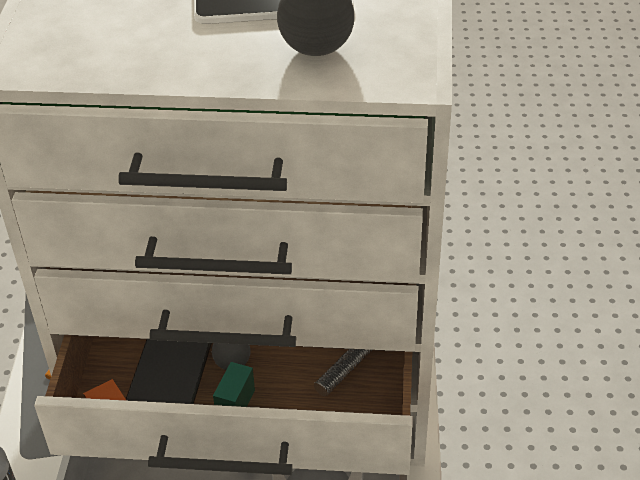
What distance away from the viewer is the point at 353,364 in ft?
4.079

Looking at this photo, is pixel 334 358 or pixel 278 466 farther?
pixel 334 358

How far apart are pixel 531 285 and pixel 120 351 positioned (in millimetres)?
1433

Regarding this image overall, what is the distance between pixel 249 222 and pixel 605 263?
5.589 ft

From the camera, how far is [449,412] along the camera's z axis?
2.296m

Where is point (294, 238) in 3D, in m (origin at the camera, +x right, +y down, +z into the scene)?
(-0.023, -0.001, 1.045)

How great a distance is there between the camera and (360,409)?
4.008ft

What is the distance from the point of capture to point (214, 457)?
117.0cm

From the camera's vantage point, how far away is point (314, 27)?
0.942 metres

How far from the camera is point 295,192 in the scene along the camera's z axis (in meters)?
1.004

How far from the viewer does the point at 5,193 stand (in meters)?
1.050

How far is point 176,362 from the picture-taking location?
126.3 centimetres

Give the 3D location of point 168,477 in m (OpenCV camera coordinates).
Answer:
(-0.172, 0.270, 1.287)

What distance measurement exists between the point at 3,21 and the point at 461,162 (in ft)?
6.273

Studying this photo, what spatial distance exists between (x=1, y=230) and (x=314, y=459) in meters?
1.735

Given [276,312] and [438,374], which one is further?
[438,374]

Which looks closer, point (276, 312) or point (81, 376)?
point (276, 312)
